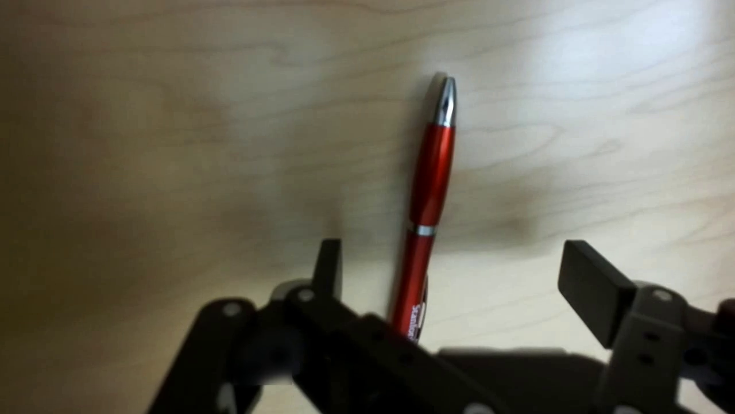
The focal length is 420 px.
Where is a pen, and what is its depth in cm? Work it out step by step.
Position in the image: (431, 172)
Opposite edges: (409, 204), (442, 210)
Span in pixels = sqrt((442 - 409)^2 + (210 - 204)^2) = 34 px
Physical span ≈ 1.3 cm
Depth = focal length * physical span / span in pixels = 420 * 1.3 / 34 = 16.1 cm
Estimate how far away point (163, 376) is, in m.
0.19
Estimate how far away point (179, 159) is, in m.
0.15
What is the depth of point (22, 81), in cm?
13.7
